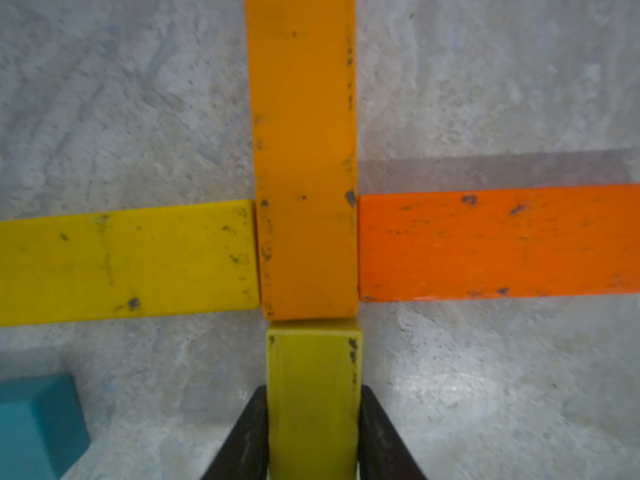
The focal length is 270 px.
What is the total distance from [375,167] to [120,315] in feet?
0.28

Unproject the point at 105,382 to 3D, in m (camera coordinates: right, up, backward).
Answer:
(-0.078, -0.048, -0.095)

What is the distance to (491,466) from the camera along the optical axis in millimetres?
99

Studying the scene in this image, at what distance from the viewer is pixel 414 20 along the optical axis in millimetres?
80

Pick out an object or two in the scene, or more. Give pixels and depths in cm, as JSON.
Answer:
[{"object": "yellow block", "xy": [101, 262], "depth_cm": 7.4}, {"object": "orange block", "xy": [517, 242], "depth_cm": 7.4}, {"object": "olive-yellow block", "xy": [311, 357], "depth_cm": 7.6}, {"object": "amber block", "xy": [303, 157], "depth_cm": 7.1}]

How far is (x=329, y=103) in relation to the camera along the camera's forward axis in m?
0.07

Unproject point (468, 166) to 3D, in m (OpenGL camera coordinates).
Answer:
(0.046, 0.021, -0.085)

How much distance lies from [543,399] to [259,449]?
3.89 inches

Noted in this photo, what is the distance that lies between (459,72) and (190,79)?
81mm

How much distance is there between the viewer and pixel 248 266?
2.91 inches

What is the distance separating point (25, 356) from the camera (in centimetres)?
9.3

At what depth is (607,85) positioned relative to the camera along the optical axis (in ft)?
0.27

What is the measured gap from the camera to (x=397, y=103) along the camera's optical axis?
0.08 m

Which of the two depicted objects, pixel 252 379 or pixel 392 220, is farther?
pixel 252 379

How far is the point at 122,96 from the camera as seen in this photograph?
82 mm

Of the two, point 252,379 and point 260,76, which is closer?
point 260,76

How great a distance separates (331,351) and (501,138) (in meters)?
0.08
